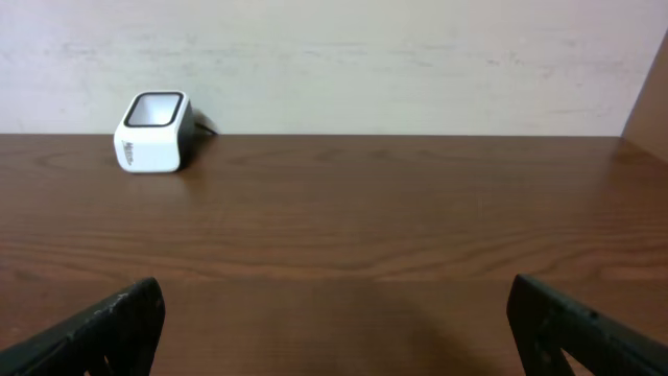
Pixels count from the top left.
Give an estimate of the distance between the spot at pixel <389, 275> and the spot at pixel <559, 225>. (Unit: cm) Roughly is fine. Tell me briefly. ~23 cm
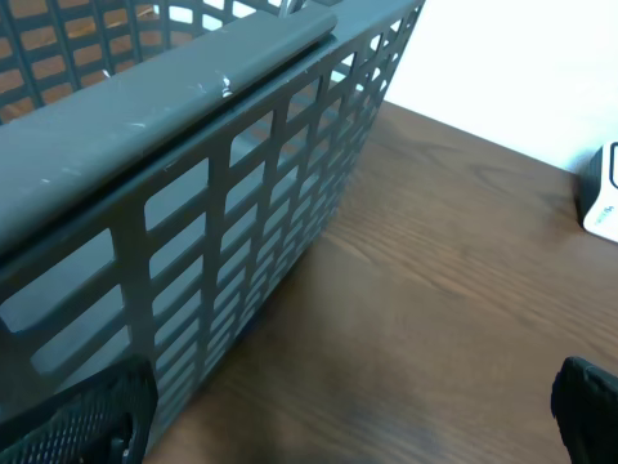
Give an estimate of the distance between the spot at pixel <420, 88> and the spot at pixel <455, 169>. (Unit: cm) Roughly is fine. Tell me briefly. ~16 cm
